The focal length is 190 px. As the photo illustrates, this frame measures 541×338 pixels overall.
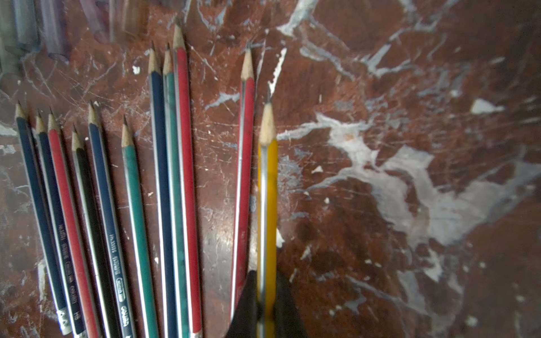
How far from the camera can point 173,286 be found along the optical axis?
115 mm

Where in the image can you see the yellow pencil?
(266, 204)

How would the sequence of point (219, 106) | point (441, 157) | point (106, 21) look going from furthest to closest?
1. point (106, 21)
2. point (219, 106)
3. point (441, 157)

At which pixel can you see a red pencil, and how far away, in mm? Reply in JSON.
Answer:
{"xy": [244, 176], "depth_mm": 96}

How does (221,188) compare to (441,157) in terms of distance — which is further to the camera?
(221,188)

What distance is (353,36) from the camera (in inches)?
3.15

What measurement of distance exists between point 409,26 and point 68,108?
21.6cm

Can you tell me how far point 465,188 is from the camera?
71 millimetres

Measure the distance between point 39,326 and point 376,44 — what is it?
1.080 feet

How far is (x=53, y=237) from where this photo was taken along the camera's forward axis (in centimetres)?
15.8

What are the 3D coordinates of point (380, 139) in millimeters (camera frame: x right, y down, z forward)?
(48, -12, 79)

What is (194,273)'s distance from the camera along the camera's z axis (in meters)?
0.108

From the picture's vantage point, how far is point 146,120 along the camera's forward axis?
0.120 metres

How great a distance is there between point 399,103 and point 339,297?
8.3 cm

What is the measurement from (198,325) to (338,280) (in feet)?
0.274

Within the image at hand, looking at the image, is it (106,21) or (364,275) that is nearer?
(364,275)

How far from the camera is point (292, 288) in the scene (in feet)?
0.311

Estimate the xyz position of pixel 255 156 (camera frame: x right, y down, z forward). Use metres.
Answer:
(-0.005, -0.007, 0.097)

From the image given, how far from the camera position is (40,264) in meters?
0.169
